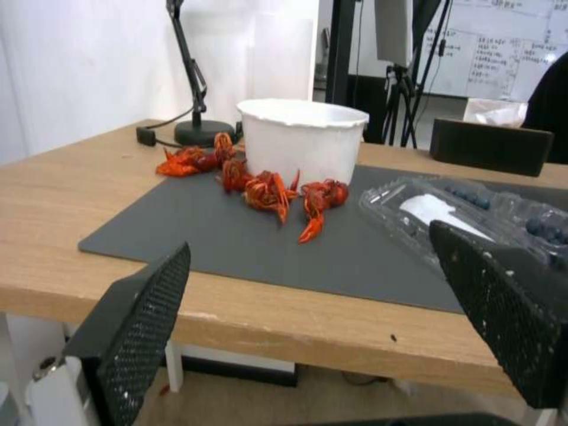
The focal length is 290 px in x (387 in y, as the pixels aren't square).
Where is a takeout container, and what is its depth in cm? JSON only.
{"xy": [293, 135], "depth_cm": 40.7}
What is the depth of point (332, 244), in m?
0.34
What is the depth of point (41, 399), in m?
0.06
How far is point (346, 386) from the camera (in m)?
1.16
